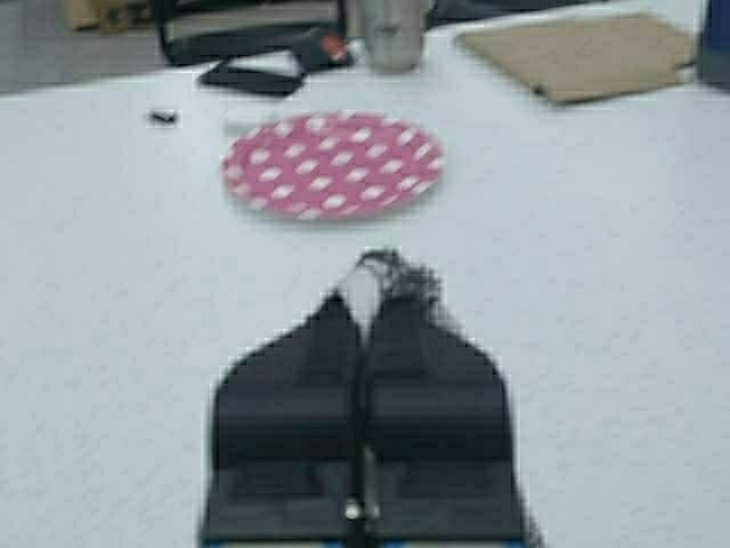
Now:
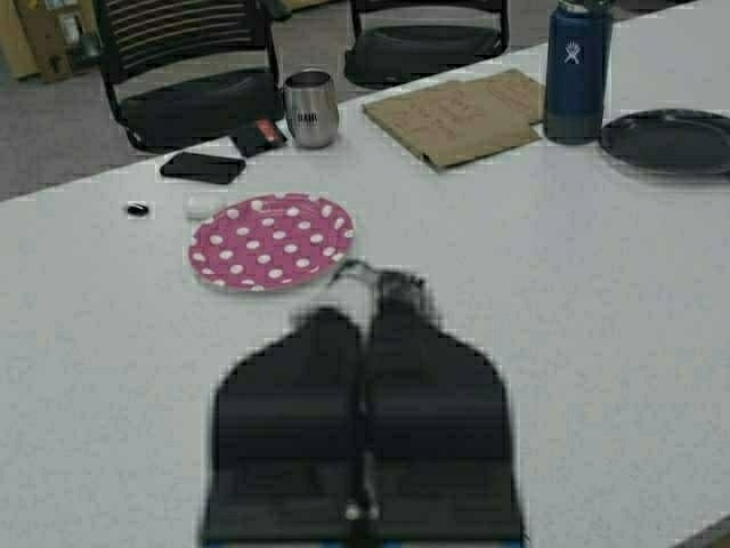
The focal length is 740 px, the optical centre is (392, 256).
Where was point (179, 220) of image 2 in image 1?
[214, 133]
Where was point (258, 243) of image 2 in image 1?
[313, 165]
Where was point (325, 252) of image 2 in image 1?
[403, 183]
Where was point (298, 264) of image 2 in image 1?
[366, 193]
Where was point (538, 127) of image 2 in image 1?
[686, 71]
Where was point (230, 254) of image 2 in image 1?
[276, 174]
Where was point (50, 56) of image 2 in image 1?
[109, 9]
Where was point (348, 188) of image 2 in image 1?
[435, 116]
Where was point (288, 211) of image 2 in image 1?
[355, 133]
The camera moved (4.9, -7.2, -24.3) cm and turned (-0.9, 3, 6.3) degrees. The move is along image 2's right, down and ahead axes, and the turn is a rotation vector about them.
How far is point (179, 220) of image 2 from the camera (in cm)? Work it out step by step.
Same point in image 1: (214, 133)
Lens distortion: small
Without the rotation = (214, 133) rotated by (0.9, -3, -6.3) degrees = (159, 142)
Parallax in y = 142 - 220 = -78 px
Pixels from centre = 142 - 256 = -114 px
Depth = (focal length · move down - pixels from centre · move ahead) / parallax = (740 · (-7.2) - (-114) · (-24.3)) / (-78) = (-5328 - 2770.2) / (-78) = -8098.2 / (-78) = 103.8 cm
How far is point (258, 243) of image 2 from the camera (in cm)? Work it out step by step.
Same point in image 1: (313, 165)
Lens distortion: small
Without the rotation = (313, 165) rotated by (0.9, -3, -6.3) degrees = (263, 164)
Parallax in y = 164 - 243 = -79 px
Pixels from centre = 164 - 256 = -92 px
Depth = (focal length · move down - pixels from centre · move ahead) / parallax = (740 · (-7.2) - (-92) · (-24.3)) / (-79) = (-5328 - 2235.6) / (-79) = -7563.6 / (-79) = 95.7 cm
